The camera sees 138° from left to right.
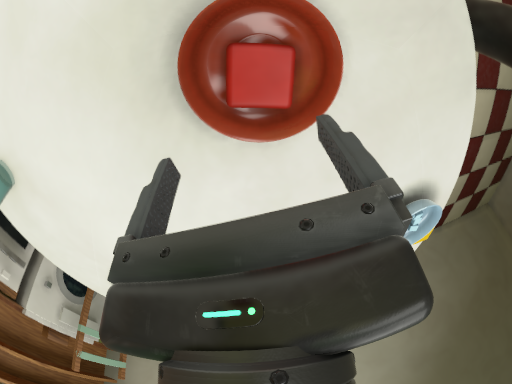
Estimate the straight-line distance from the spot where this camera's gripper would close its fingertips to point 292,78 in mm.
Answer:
89

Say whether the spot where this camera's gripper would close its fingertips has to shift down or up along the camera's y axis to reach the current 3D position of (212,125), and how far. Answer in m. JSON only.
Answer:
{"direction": "up", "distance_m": 0.029}

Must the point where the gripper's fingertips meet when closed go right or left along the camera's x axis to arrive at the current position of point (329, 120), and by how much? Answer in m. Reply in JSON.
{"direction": "right", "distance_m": 0.057}

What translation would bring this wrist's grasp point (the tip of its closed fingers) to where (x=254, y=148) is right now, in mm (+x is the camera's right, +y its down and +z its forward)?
(8, -21, 108)

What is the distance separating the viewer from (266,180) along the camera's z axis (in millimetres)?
296

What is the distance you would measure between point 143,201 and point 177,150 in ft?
0.485

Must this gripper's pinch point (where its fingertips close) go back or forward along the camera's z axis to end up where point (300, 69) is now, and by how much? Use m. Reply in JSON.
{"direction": "forward", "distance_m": 0.032}

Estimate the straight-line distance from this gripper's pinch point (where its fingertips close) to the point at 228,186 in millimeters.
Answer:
153

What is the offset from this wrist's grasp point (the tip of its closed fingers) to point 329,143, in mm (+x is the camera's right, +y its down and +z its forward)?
(54, 4, -29)

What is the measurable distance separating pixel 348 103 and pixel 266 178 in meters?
0.148

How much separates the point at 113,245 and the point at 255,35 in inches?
18.92

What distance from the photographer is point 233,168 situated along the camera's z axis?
0.277 meters

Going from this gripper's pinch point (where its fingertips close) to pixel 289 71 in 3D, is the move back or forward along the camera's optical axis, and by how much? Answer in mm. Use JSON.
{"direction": "forward", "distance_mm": 21}

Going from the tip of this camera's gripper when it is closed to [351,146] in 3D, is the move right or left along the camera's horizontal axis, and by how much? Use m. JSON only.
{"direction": "right", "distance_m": 0.060}

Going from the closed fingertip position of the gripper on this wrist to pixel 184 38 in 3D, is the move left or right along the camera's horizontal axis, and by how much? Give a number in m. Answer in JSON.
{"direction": "left", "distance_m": 0.047}

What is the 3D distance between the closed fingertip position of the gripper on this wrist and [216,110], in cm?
7.1

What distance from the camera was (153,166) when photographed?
264 mm

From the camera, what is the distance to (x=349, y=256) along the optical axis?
0.052 metres

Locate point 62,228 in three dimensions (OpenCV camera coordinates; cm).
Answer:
(-46.0, 8.7, 35.0)

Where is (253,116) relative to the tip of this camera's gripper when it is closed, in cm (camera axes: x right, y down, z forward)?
(0.7, -4.6, 6.1)
